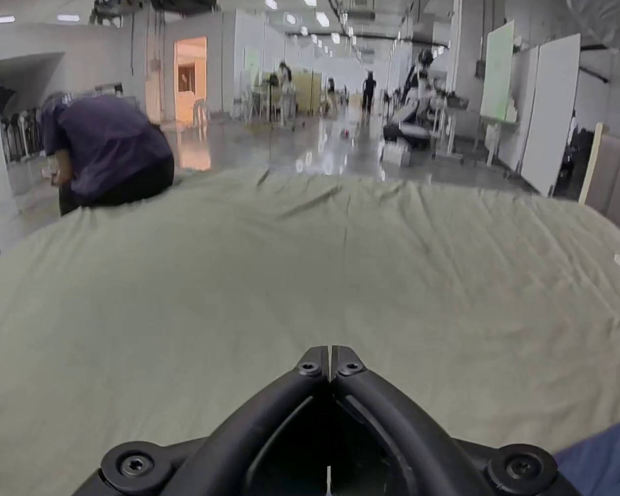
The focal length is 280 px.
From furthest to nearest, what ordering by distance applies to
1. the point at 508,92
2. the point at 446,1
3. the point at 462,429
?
1. the point at 446,1
2. the point at 508,92
3. the point at 462,429

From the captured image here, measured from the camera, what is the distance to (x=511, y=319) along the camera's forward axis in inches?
14.34

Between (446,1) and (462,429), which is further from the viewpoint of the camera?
(446,1)

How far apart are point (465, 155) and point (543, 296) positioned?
4.11 m

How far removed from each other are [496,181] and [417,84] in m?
1.79

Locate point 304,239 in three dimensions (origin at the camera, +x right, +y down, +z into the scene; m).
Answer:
(-0.012, -0.018, 0.575)

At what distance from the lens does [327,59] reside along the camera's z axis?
603.0 centimetres

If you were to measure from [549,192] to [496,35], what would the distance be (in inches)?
104.49

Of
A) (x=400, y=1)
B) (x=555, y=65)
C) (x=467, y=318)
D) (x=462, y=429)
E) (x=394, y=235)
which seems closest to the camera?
(x=462, y=429)

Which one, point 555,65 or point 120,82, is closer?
point 555,65

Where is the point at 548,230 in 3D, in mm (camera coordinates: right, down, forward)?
(695, -38, 626)

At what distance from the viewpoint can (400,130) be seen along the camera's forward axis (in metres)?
3.61

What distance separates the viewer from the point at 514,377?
0.28 meters

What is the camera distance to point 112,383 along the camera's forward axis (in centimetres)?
26.6

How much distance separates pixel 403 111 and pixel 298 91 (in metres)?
3.50

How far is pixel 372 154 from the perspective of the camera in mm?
3474

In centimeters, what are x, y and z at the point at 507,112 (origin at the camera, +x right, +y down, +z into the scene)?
(255.1, -172.2, 276.7)

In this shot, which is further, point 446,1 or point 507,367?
point 446,1

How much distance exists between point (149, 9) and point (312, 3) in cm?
413.0

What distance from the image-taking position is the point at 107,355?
301mm

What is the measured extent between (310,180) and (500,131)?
4052mm

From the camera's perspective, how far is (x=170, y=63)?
5588 mm

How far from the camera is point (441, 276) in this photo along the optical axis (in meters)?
0.47
